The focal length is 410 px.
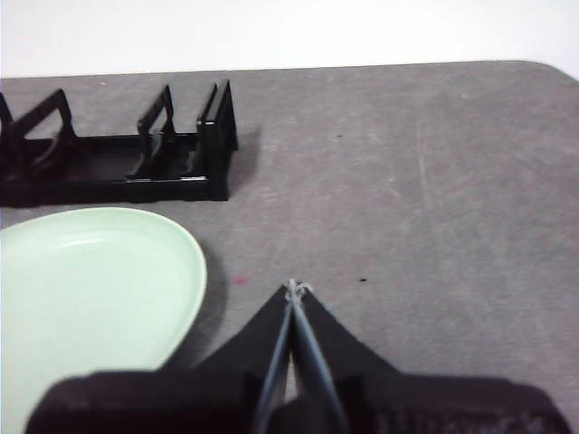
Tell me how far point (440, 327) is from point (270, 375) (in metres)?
0.202

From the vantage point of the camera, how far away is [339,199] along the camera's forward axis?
379mm

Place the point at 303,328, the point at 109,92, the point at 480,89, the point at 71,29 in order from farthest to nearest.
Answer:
the point at 71,29 > the point at 109,92 > the point at 480,89 > the point at 303,328

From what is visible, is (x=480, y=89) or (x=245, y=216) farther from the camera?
(x=480, y=89)

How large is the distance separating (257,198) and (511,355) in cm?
24.0

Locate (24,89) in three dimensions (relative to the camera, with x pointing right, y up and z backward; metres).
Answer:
(-0.445, 0.206, -0.670)

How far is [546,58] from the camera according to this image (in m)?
0.701

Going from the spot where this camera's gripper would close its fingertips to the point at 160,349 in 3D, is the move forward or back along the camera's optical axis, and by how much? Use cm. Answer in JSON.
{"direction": "forward", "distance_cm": 11.5}

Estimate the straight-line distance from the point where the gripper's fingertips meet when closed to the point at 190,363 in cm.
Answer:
14.0

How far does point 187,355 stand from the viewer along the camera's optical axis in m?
0.247

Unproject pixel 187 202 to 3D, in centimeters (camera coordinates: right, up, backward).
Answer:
(-10.3, 1.2, -38.5)

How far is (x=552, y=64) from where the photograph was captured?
27.84 inches

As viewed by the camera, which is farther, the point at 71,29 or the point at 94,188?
the point at 71,29

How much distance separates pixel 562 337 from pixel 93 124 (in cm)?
55.9

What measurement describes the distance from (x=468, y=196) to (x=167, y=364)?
288 mm

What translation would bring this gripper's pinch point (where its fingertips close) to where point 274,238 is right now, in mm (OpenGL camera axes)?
(-18, 7, -202)

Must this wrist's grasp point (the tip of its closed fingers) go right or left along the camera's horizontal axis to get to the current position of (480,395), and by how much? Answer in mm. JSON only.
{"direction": "right", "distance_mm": 25}

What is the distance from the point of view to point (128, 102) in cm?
60.5

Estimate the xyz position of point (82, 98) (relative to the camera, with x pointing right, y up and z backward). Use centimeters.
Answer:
(-32.8, 18.1, -62.9)

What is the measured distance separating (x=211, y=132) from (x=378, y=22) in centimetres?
46.4

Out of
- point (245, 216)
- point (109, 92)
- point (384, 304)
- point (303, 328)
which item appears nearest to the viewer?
point (303, 328)

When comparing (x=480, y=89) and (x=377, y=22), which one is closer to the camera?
(x=480, y=89)

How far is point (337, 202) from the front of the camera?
37.5 cm

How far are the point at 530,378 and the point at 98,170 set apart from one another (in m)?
0.412

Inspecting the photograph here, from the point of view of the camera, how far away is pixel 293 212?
0.364 meters

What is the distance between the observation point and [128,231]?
13.03 inches

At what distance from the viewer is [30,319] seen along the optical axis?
0.889 ft
